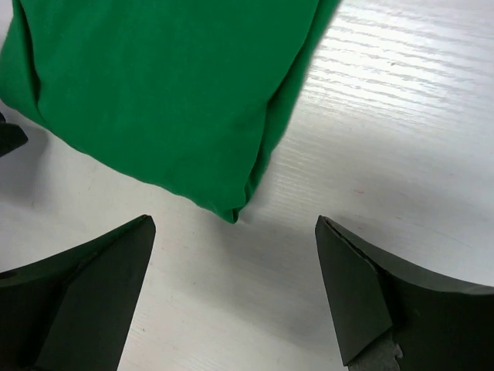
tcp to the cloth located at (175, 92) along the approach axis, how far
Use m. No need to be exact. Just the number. 0.08
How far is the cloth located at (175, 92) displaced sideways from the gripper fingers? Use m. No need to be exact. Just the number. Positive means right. -0.04
